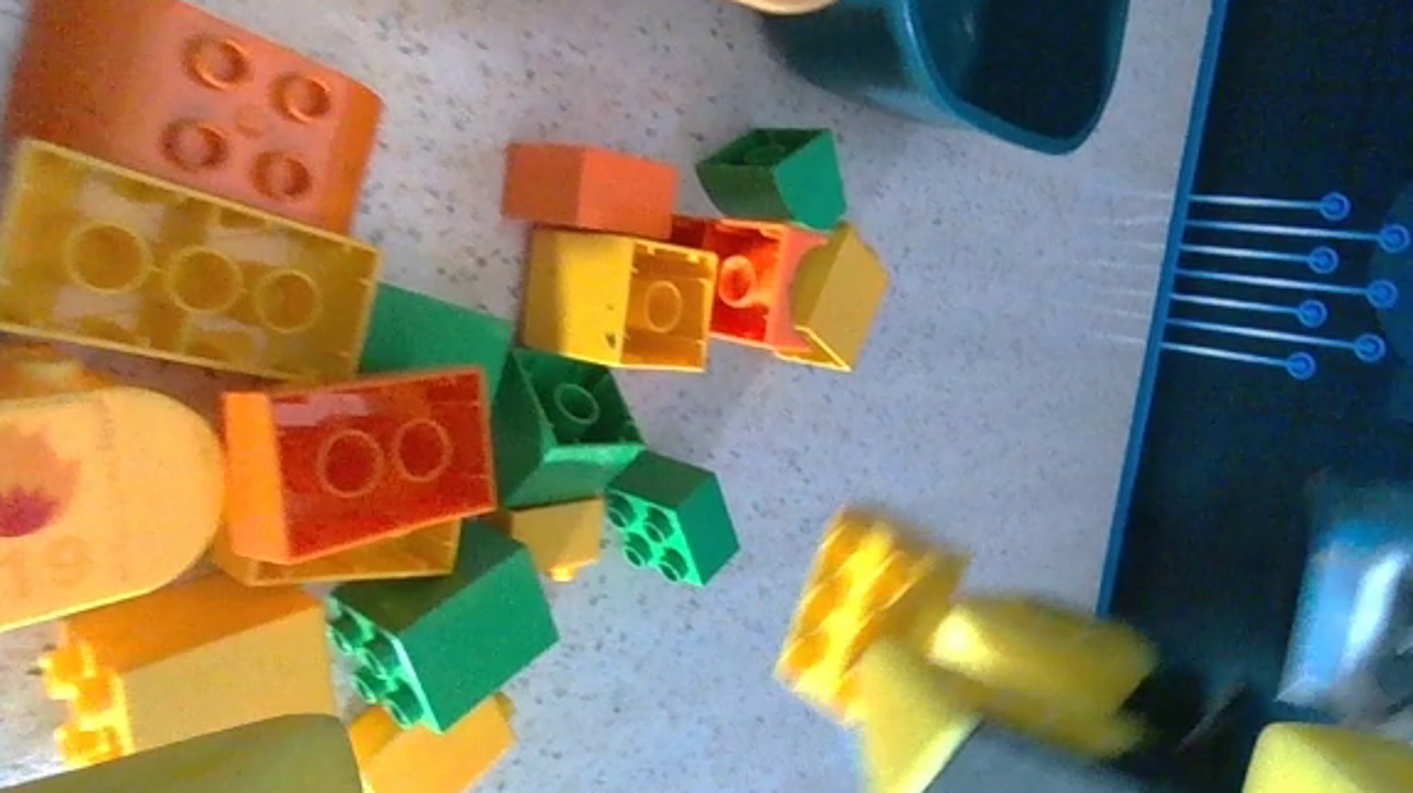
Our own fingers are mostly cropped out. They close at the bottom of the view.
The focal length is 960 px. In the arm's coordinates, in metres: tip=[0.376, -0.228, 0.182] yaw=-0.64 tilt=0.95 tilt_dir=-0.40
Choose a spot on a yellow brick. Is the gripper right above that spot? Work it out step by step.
Yellow brick: pixel (557, 533)
Going straight down, the gripper lands at: (200, 479)
Offset right in the image ≈ 0.091 m
Offset up in the image ≈ -0.046 m
Image right, in the arm's axes = (cos(yaw), sin(yaw)) = (cos(-0.64), sin(-0.64)) = (0.802, -0.597)
Image up, in the arm's axes = (-sin(yaw), cos(yaw)) = (0.597, 0.802)
Move = offset right · image right + offset up · image up = 0.091 · (0.802, -0.597) + (-0.046) · (0.597, 0.802) = (0.046, -0.091) m
New position = tip + move = (0.376, -0.228) + (0.046, -0.091) = (0.422, -0.319) m
Distance to move = √(0.046² + (-0.091)²) = 0.102 m
Lined up (within 0.02 m)? 0.102 ≥ 0.02, so no
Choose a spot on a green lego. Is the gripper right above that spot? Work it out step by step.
Green lego: pixel (668, 503)
Going straight down, the gripper lands at: (200, 479)
Offset right in the image ≈ 0.122 m
Offset up in the image ≈ -0.043 m
Image right, in the arm's axes = (cos(yaw), sin(yaw)) = (cos(-0.64), sin(-0.64)) = (0.802, -0.597)
Image up, in the arm's axes = (-sin(yaw), cos(yaw)) = (0.597, 0.802)
Move = offset right · image right + offset up · image up = 0.122 · (0.802, -0.597) + (-0.043) · (0.597, 0.802) = (0.072, -0.107) m
New position = tip + move = (0.376, -0.228) + (0.072, -0.107) = (0.448, -0.335) m
Distance to move = √(0.072² + (-0.107)²) = 0.129 m
Lined up (within 0.02 m)? 0.129 ≥ 0.02, so no
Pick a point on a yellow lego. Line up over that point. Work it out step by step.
Yellow lego: pixel (606, 299)
Going straight down, the gripper lands at: (200, 479)
Offset right in the image ≈ 0.094 m
Offset up in the image ≈ 0.021 m
Image right, in the arm's axes = (cos(yaw), sin(yaw)) = (cos(-0.64), sin(-0.64)) = (0.802, -0.597)
Image up, in the arm's axes = (-sin(yaw), cos(yaw)) = (0.597, 0.802)
Move = offset right · image right + offset up · image up = 0.094 · (0.802, -0.597) + 0.021 · (0.597, 0.802) = (0.088, -0.039) m
New position = tip + move = (0.376, -0.228) + (0.088, -0.039) = (0.464, -0.267) m
Distance to move = √(0.088² + (-0.039)²) = 0.096 m
Already lined up (within 0.02 m)? 0.096 ≥ 0.02, so no
